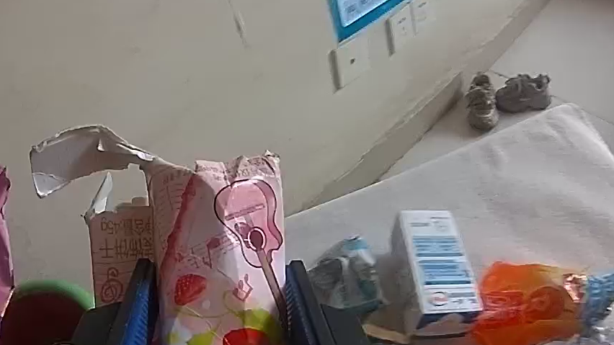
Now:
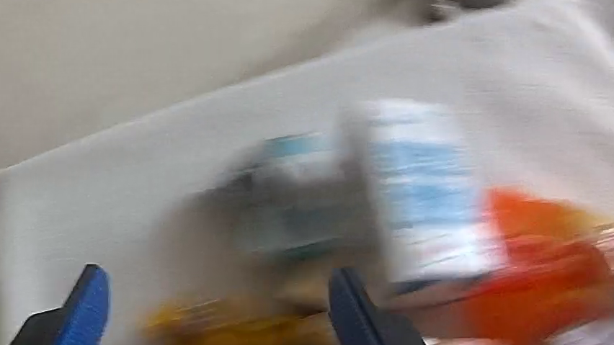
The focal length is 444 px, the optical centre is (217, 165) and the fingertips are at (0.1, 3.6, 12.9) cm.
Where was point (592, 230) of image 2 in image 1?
[559, 278]
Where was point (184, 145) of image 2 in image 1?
[281, 248]
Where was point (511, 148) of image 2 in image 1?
[508, 234]
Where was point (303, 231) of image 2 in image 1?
[354, 298]
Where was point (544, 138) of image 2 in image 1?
[541, 222]
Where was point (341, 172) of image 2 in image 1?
[384, 259]
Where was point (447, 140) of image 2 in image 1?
[449, 234]
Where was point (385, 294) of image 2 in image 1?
[408, 330]
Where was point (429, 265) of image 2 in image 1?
[433, 310]
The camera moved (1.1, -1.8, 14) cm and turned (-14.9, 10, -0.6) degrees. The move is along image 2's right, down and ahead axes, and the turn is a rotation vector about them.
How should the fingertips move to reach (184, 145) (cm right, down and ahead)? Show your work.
Match in image 1: (281, 248)
Lens distortion: too large to triangulate
Estimated depth ≈ 29.6 cm
Right of the camera = (x - centre x) × depth / focal length = (184 - 217) × 29.6 / 444 = -2.2 cm
Down from the camera = (y - centre y) × depth / focal length = (145 - 165) × 29.6 / 444 = -1.3 cm
From the fingertips = (right, down, depth) - fingertips = (-2.2, -1.3, 29.6) - (0.1, 3.6, 12.9) = (-2.3, -4.9, 16.7) cm
Between the fingers? no
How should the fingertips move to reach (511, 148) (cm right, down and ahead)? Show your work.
Match in image 1: (508, 234)
Lens distortion: too large to triangulate
Estimated depth ≈ 24.8 cm
Right of the camera ≈ 19.6 cm
Down from the camera ≈ -1.1 cm
From the fingertips = (right, down, depth) - fingertips = (19.6, -1.1, 24.8) - (0.1, 3.6, 12.9) = (19.5, -4.7, 11.9) cm
Between the fingers? no
